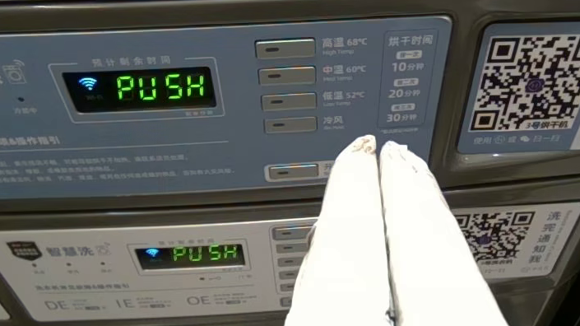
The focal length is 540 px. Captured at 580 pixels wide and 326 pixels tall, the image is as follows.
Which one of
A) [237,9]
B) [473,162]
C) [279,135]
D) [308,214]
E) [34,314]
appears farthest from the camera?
[34,314]

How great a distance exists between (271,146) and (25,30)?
0.413 feet

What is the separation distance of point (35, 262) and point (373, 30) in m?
0.269

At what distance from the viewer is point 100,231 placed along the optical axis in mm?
345

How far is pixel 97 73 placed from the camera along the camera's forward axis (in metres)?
0.264

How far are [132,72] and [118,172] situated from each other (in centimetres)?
6.7

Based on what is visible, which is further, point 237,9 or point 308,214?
point 308,214

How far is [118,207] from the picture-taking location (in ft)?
1.088

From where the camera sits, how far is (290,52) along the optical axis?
0.837ft

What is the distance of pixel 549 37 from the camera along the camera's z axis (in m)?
0.262

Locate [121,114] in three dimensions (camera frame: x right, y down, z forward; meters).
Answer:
(-0.084, -0.024, 0.280)

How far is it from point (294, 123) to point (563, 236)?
9.08 inches

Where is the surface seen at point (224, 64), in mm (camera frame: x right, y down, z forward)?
(-30, -46, 260)

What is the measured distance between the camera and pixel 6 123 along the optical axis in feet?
0.929

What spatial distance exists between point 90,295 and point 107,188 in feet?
0.383

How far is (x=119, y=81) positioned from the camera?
10.54 inches

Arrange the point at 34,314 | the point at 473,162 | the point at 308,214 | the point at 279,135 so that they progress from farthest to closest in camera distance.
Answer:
the point at 34,314 → the point at 308,214 → the point at 473,162 → the point at 279,135

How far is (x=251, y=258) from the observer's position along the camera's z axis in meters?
0.367

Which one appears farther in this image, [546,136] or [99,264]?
[99,264]

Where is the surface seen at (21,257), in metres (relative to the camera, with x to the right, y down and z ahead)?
(-0.176, 0.062, 0.364)

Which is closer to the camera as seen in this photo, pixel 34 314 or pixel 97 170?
pixel 97 170

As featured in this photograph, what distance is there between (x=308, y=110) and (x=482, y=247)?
188mm

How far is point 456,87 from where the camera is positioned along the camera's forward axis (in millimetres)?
277
